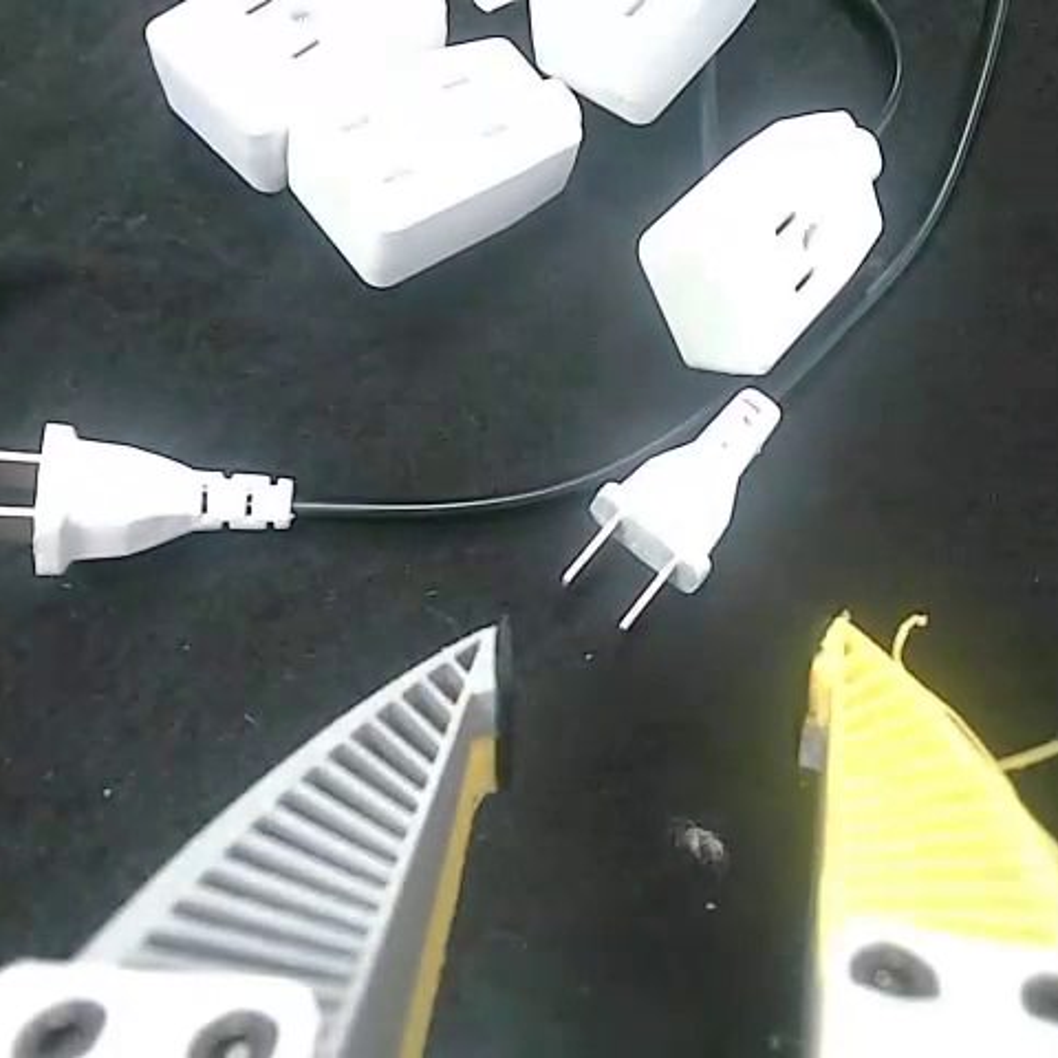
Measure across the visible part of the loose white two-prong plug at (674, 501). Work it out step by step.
True size ≈ 2.1 cm
Endpoints: (624, 478), (728, 526)
Size in pixels = sqrt((728 - 624)^2 + (526 - 478)^2) = 115 px
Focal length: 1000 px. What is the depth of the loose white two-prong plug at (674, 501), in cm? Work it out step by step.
Distance from the camera = focal length * true size / size in pixels = 1000 * 2.1 / 115 = 18.3 cm
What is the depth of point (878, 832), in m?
0.093
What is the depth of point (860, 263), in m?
0.200
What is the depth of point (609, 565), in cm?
18.3
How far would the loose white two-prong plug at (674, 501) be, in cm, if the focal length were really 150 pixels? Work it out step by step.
Distance from the camera = focal length * true size / size in pixels = 150 * 2.1 / 115 = 2.7 cm
